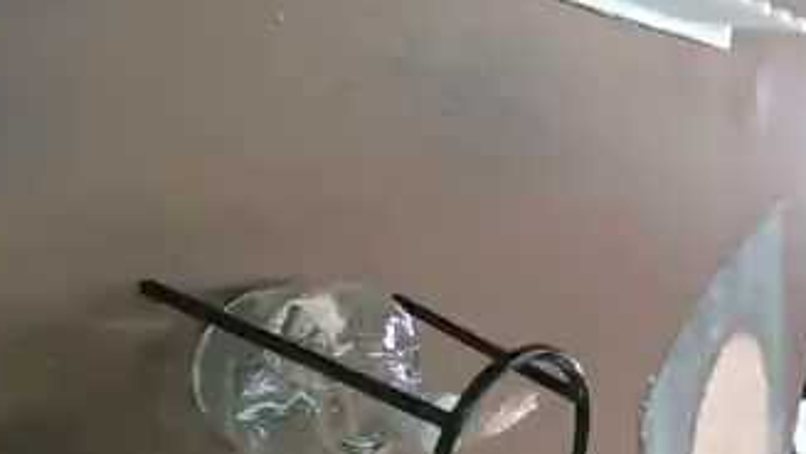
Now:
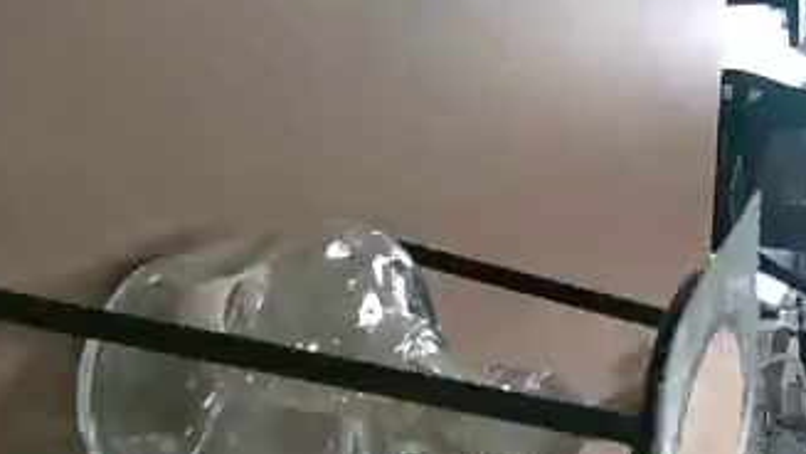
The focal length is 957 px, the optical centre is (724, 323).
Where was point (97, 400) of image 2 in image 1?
[204, 361]
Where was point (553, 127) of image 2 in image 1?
[618, 258]
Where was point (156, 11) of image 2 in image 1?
[296, 151]
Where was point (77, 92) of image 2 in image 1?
[238, 190]
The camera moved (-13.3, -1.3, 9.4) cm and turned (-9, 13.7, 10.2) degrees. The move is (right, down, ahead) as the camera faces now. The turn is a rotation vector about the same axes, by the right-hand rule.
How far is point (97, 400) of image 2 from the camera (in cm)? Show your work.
Same point in image 1: (204, 361)
Lens distortion: too large to triangulate
Estimated depth ≈ 19.6 cm
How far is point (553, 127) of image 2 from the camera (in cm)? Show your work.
Same point in image 1: (618, 258)
Lens distortion: small
Corrected for the turn = (618, 258) rotated by (9, -13.7, -10.2) degrees = (346, 139)
Parallax in x = 346 - 553 = -207 px
Pixels from centre = 346 - 724 = -378 px
Depth = (focal length × move right - pixels from centre × move ahead) / parallax = (957 × (-13.3) - (-378) × 9.4) / (-207) = (-12728.1 - (-3553.2)) / (-207) = -9174.9 / (-207) = 44.3 cm
